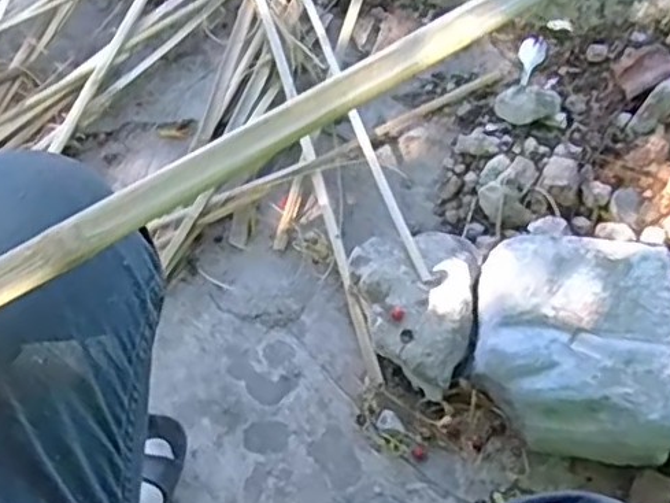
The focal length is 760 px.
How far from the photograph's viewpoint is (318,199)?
96.1 centimetres

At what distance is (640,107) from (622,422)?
18.58 inches

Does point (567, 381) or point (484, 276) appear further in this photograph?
point (484, 276)

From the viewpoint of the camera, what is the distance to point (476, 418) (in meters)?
0.823

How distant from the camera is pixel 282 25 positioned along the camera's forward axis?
1.070 m

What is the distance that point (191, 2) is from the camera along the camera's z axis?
3.591 ft

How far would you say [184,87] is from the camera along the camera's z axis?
1.058m

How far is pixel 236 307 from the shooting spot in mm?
893

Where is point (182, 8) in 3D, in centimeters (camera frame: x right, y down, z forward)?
(-21.9, -34.9, 108.8)

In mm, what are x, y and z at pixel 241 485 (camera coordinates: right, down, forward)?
(-95, 239, 773)

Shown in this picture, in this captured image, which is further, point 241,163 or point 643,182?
point 643,182

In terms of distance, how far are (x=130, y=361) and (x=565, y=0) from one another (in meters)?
0.914

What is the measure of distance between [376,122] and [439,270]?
0.861ft

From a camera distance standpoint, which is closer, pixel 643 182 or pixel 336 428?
pixel 336 428

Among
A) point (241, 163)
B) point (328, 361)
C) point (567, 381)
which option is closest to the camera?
point (241, 163)

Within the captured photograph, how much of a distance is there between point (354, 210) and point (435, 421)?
0.292m

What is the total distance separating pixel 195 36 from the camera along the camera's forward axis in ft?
3.544

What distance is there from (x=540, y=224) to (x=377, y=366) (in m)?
0.270

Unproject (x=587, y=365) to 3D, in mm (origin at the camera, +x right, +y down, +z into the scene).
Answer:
(246, 112, 776)

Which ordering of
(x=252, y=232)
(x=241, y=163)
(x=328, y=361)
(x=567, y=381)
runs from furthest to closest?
(x=252, y=232), (x=328, y=361), (x=567, y=381), (x=241, y=163)

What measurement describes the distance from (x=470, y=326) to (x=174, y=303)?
1.115ft

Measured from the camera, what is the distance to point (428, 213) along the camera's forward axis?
3.218ft

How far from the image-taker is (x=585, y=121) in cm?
105.4
